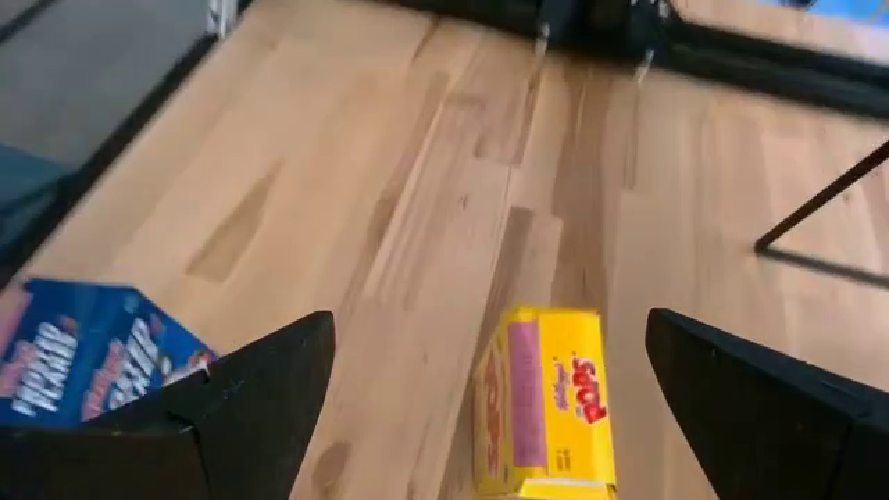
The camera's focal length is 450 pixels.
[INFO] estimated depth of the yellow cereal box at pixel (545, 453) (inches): 6.3
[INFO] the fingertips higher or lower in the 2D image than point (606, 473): higher
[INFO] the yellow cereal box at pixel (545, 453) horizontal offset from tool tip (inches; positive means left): -0.9
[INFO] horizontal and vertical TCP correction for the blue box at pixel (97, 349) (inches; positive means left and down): 5.9, 1.6
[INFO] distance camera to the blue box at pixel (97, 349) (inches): 6.8
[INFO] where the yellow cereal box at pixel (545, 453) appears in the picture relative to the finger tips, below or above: below
